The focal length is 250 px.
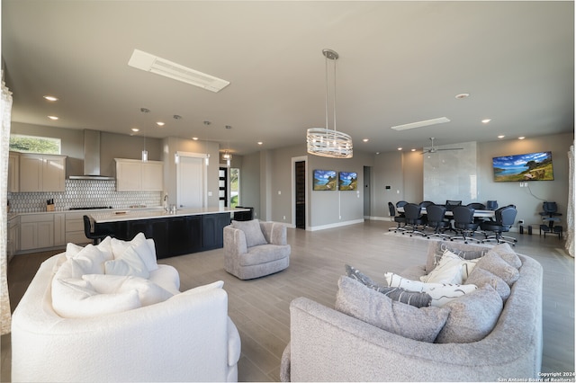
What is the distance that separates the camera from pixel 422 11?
2100 millimetres

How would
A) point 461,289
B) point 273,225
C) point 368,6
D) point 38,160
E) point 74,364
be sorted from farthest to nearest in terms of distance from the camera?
1. point 38,160
2. point 273,225
3. point 368,6
4. point 461,289
5. point 74,364

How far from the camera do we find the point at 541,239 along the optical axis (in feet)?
21.1

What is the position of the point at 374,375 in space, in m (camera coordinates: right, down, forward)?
(0.36, 0.77, 1.03)

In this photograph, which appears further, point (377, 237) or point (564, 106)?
point (377, 237)

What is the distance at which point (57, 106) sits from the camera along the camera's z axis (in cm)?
445

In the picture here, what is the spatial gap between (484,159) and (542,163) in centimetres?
135

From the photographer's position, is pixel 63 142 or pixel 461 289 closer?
pixel 461 289

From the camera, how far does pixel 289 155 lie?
8.80 m

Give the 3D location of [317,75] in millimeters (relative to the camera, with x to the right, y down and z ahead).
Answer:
(381, -1517, 3211)

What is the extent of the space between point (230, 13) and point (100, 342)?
97.1 inches

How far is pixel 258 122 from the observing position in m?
5.57

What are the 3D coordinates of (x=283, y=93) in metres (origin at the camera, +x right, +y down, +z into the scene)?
(-0.06, -1.53, 3.86)

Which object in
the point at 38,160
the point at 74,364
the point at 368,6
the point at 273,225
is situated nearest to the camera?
the point at 74,364

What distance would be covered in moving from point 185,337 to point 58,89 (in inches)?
173

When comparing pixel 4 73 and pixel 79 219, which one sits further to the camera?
pixel 79 219

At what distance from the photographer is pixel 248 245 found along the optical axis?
13.3 ft

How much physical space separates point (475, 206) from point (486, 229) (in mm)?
1961

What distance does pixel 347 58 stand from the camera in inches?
111

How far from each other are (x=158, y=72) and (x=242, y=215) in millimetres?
4081

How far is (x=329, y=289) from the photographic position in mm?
3338

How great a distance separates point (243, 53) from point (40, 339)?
9.17 feet

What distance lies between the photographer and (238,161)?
1109 cm
